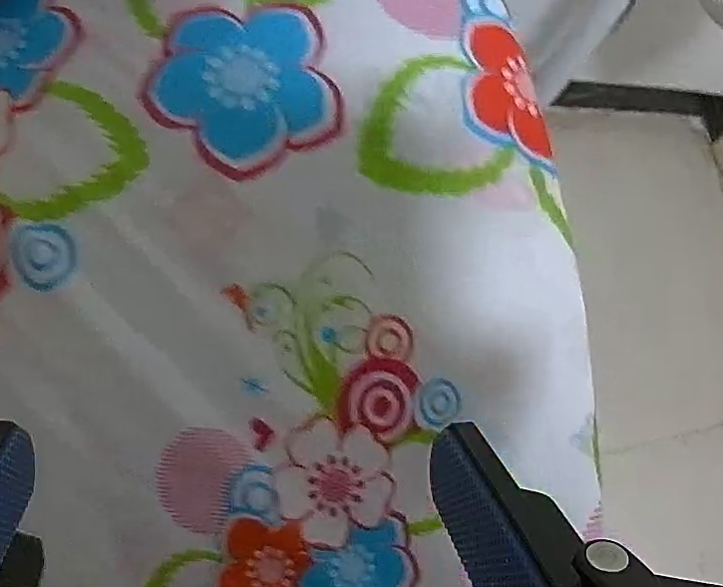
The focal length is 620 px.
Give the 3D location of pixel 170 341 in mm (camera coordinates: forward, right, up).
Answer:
(204, -66, -17)

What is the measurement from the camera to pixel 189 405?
0.200m

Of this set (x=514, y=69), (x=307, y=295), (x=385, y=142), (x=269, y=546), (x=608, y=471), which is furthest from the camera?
(x=608, y=471)

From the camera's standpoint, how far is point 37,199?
0.208m

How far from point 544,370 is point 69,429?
17.3 cm

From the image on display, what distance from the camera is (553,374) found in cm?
22.4

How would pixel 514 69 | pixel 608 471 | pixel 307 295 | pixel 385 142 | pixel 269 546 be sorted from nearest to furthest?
pixel 269 546
pixel 307 295
pixel 385 142
pixel 514 69
pixel 608 471

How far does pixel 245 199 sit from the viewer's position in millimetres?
221

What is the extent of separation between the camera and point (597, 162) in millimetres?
1133

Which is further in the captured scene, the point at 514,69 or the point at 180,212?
the point at 514,69

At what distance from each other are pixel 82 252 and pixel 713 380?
120.6 cm

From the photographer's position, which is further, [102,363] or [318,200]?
[318,200]

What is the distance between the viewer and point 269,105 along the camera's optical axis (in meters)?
0.233

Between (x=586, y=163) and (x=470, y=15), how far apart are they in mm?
960

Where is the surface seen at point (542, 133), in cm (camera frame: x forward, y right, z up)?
(25.1, 8.0, 6.7)

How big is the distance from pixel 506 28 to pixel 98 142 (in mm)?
189

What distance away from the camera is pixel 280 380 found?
0.680 feet

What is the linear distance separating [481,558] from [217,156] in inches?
6.91

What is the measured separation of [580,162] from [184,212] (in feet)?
3.476

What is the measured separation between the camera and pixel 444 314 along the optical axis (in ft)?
0.729

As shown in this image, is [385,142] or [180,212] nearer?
[180,212]

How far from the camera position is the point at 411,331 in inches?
8.62

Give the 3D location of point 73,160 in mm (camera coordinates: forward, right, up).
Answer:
(214, -110, 52)
